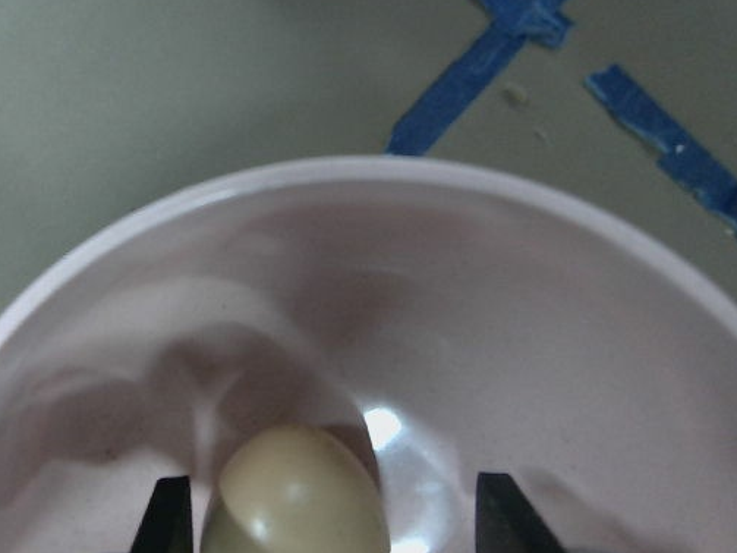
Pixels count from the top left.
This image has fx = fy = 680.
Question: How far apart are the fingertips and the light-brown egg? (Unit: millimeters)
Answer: 26 millimetres

